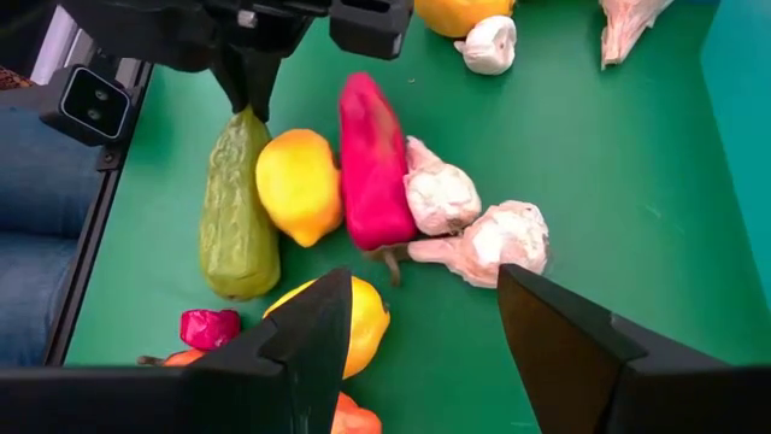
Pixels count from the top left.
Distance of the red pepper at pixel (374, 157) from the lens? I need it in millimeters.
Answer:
about 207 mm
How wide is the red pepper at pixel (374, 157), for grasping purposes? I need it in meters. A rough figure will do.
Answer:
about 0.03 m
